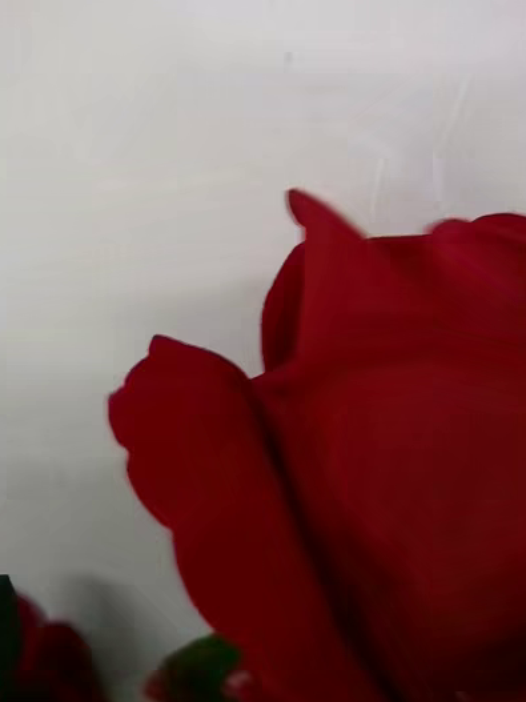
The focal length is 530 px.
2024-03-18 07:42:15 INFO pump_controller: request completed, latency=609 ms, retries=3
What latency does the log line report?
The log line reports a latency of 609 ms.
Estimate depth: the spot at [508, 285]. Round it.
approximately 9 cm
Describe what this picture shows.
It is a close-up of a large red rose against a pale, plain surface, with bits of green and more red at the bottom.
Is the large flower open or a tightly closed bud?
The large flower is open, with its outer petals spread outward.
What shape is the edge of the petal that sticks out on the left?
Its edge is wavy and rounded, with a small point at the top.
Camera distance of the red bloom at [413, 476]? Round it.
approximately 9 cm
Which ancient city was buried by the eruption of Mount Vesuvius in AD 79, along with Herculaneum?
Pompeii was buried by the eruption along with Herculaneum.
